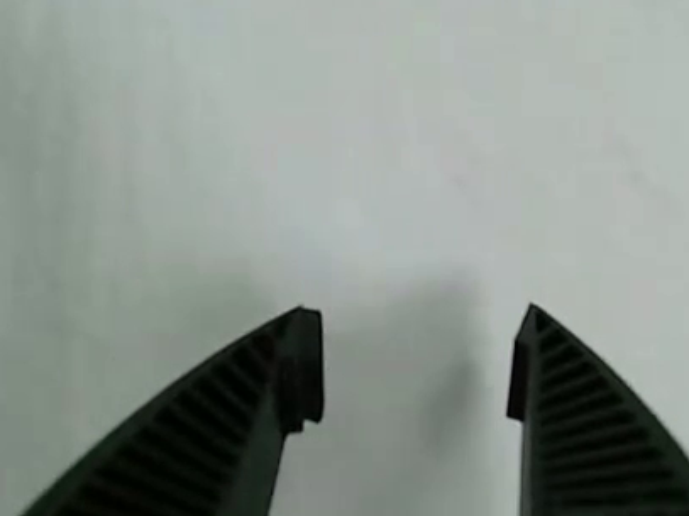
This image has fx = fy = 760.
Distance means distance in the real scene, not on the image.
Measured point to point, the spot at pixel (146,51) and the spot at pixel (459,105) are 6.6 cm apart.
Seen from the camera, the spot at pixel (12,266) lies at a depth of 16.0 cm.
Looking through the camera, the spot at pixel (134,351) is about 15.3 cm away.
